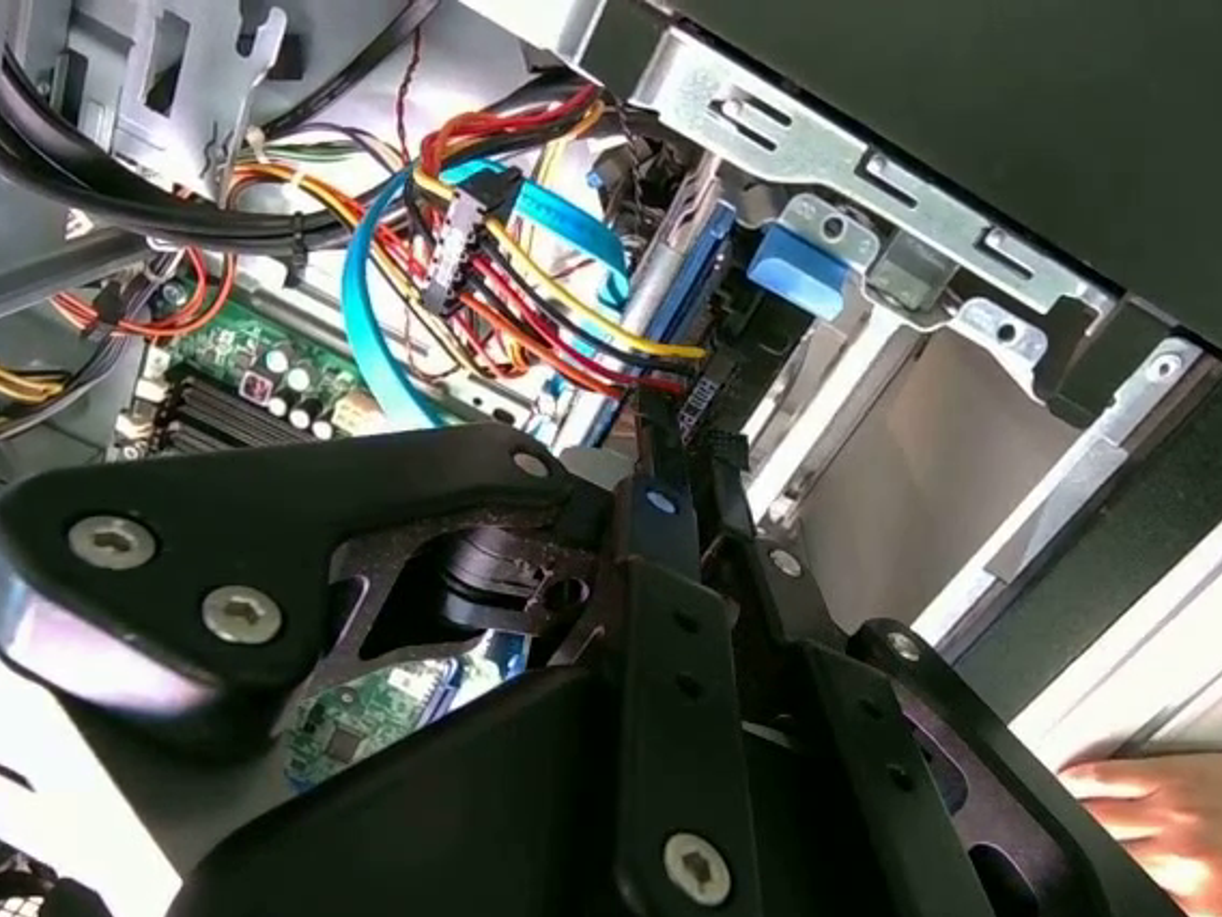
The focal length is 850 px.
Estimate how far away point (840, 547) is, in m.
0.288
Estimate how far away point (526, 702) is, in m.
0.082
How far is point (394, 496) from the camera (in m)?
0.092
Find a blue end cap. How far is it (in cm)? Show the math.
Position in the image: (788, 267)
Endpoints: (758, 249), (842, 295)
Span in the image = √((842 − 758)² + (295 − 249)²) = 96 px
Physical span ≈ 1.7 cm
Depth = focal length × physical span / span in the image = 850 × 1.7 / 96 = 15.1 cm
